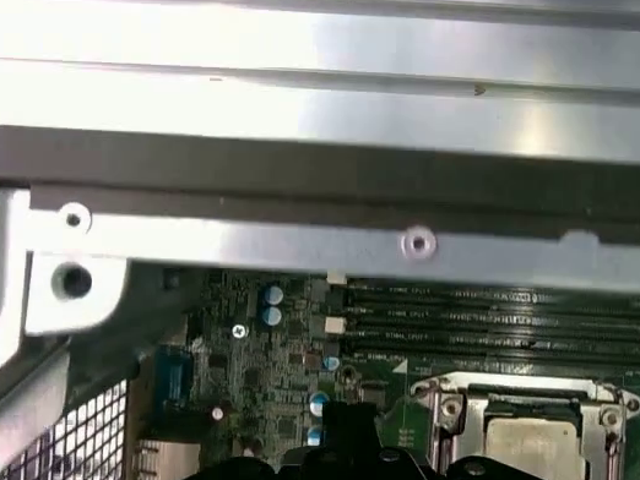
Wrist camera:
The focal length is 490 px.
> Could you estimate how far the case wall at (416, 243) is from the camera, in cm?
7.0cm
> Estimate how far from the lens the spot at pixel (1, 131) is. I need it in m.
0.071m
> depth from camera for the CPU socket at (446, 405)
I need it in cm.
21.1cm
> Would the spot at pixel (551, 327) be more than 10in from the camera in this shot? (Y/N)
N
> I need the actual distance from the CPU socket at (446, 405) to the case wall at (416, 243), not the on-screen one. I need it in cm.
16.3cm
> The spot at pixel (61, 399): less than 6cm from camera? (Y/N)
N
